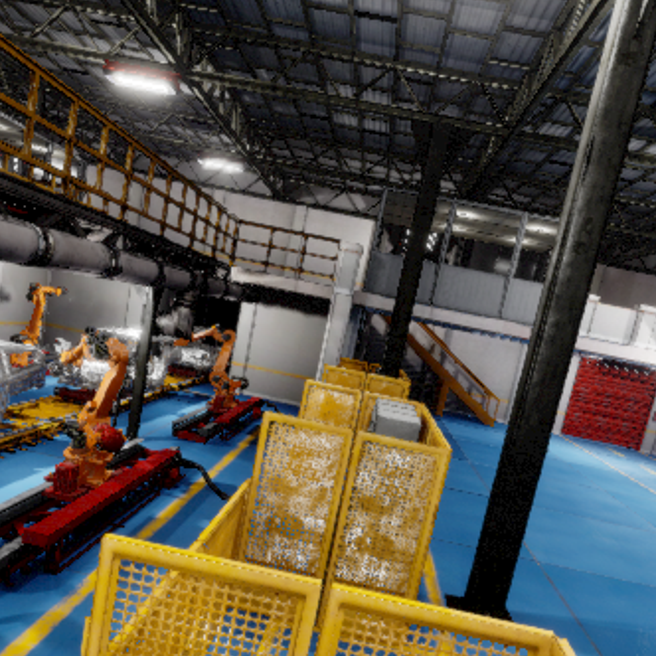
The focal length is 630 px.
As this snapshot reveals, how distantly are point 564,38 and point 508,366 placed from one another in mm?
20624

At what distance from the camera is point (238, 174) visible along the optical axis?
3102 centimetres

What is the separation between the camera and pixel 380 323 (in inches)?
1201

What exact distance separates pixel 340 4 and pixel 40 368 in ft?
29.3

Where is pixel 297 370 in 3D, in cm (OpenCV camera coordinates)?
(-110, 166, 2251)

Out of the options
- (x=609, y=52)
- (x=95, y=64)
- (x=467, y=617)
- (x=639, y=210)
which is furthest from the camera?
(x=639, y=210)

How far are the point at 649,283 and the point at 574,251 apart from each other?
25.2 metres

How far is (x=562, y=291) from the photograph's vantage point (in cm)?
739

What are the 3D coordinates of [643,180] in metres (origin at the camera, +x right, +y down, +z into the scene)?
(9.47, -4.22, 20.02)

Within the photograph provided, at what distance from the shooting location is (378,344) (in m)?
30.5

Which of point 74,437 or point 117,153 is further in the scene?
point 117,153

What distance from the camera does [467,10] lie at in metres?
12.6

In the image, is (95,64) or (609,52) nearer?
(609,52)

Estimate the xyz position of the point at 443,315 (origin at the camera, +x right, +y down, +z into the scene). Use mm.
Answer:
(3330, -225, 18552)

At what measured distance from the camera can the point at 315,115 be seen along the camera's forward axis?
20.7 meters

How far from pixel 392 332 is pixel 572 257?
7.87m

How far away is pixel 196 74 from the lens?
51.3 ft

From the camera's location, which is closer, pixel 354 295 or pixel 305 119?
pixel 354 295

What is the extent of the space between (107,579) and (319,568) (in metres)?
4.33

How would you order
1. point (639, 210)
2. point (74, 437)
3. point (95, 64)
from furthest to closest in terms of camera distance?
point (639, 210)
point (95, 64)
point (74, 437)

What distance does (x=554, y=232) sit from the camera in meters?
19.9

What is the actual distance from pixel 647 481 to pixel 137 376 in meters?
17.5

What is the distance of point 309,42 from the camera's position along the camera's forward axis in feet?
50.6
